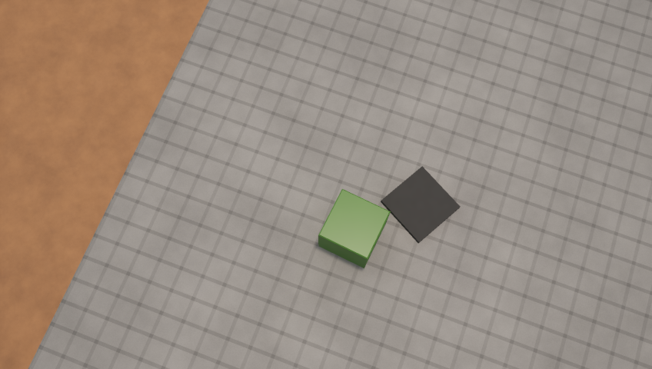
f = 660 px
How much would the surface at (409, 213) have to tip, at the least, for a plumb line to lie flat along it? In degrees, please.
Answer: 90
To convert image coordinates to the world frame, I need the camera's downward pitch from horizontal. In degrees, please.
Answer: 73
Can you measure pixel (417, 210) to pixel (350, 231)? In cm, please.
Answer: 8.1
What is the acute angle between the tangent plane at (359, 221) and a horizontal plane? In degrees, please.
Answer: 0
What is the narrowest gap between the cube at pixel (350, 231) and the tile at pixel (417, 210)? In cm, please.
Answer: 1.1
